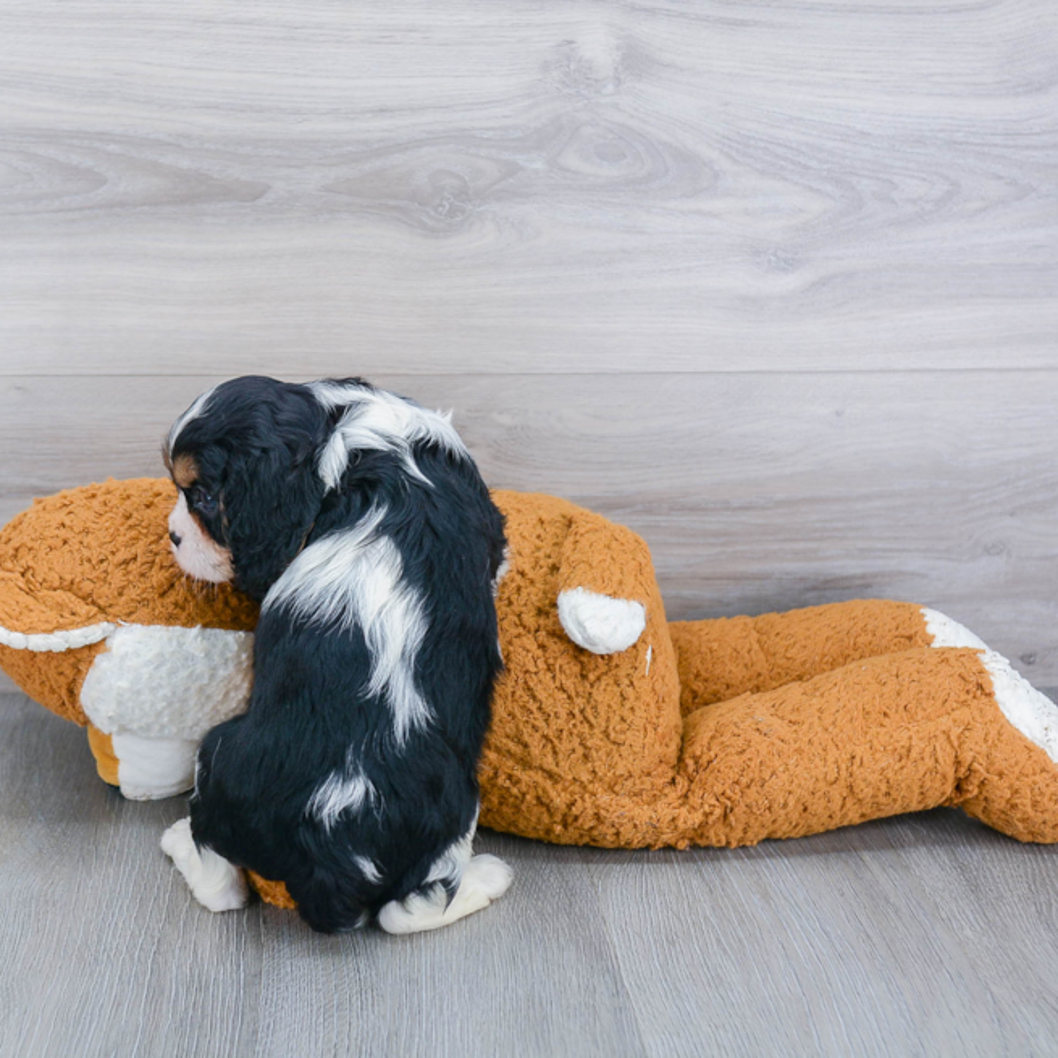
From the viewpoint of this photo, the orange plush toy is 76.0 cm away.
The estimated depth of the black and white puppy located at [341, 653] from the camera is 67.7 cm.
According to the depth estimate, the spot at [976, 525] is 91.8 cm from the camera.
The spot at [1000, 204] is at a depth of 86.4 cm.
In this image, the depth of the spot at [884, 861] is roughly 77.2 cm.
